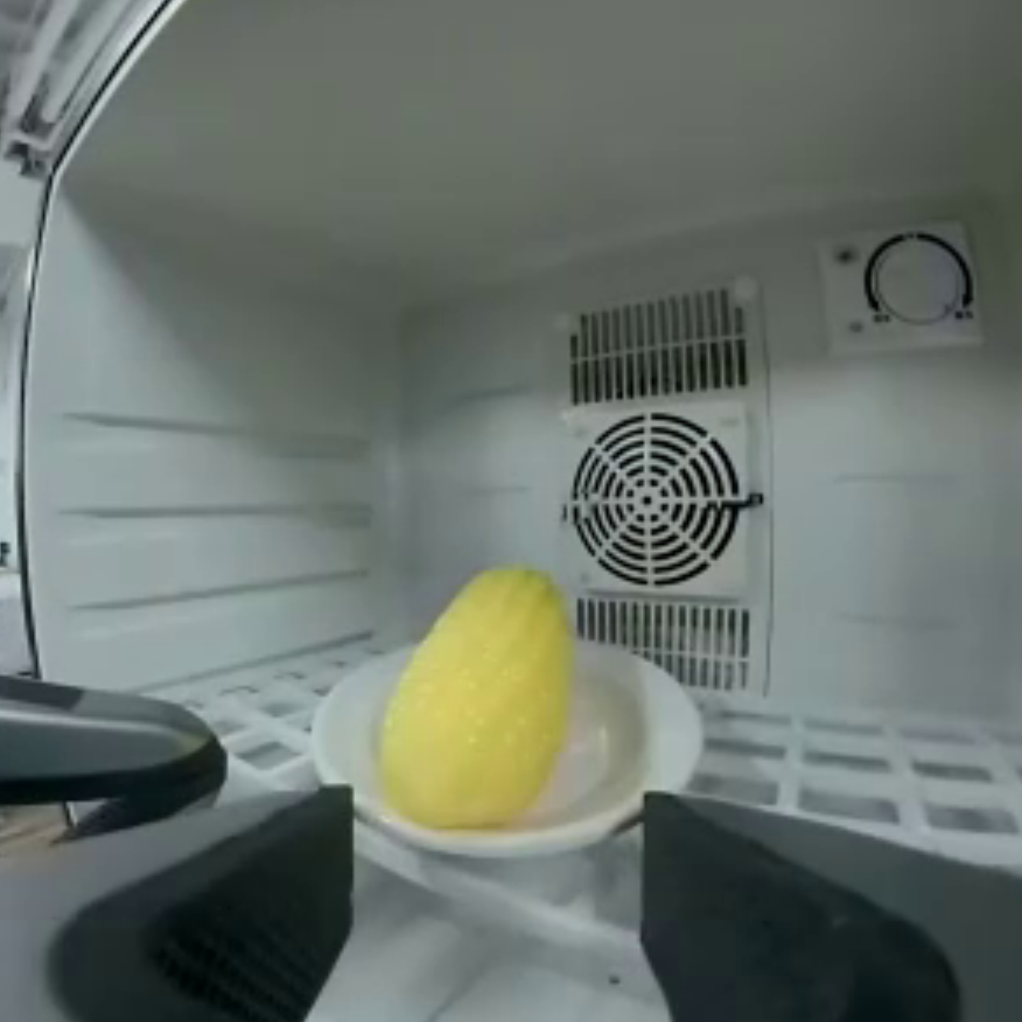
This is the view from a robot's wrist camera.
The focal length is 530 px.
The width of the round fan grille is eight centimetres.
